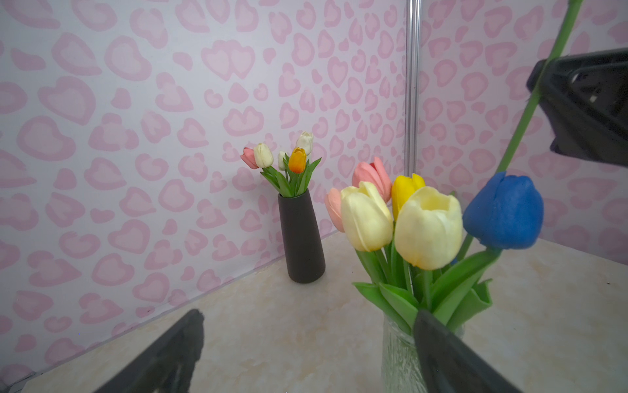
Weighing the yellow-cream tulip near (428, 230) against the yellow tulip near (406, 186) for camera distance, the nearer is the yellow-cream tulip.
The nearer to the camera, of the green leaf near (369, 290) and the black vase, is the green leaf.
The physical width of the yellow-cream tulip near (428, 230) comes out to 3 centimeters.
To grasp the black vase, the gripper must open about 8 centimeters.
The maximum extent of the black vase is roughly 20 centimeters.
